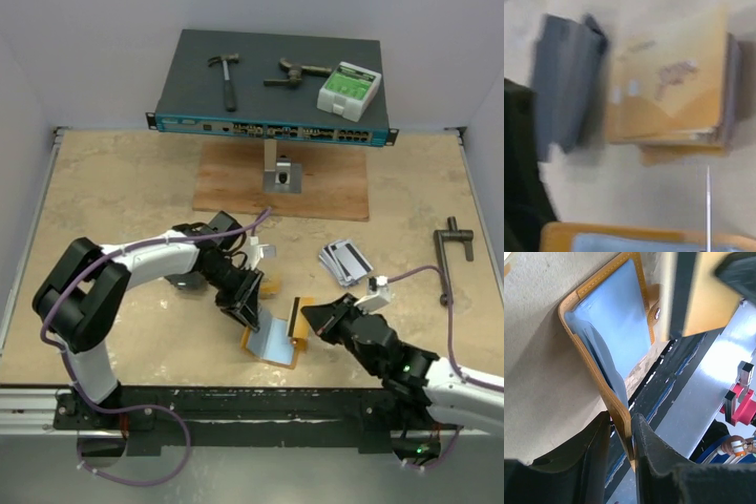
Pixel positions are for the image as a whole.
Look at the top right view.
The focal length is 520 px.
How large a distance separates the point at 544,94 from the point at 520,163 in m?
0.157

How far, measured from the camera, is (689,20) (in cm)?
24.8

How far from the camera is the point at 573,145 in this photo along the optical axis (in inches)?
16.05

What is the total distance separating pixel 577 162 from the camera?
40.3 cm

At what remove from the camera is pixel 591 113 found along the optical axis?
1.297 ft

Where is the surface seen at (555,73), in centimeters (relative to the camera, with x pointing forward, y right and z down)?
(37.9, -5.0, -3.5)

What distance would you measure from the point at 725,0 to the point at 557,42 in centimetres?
14.6

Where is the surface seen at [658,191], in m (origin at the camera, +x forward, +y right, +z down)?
(0.302, 0.017, 0.038)

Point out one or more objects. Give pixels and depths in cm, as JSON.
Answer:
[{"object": "black folded case", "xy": [570, 65], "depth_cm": 38.1}]

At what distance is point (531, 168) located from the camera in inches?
9.58

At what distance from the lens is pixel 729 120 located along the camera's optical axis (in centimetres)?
22.8

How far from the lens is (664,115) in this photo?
0.831 feet

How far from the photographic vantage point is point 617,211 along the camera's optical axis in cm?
34.0
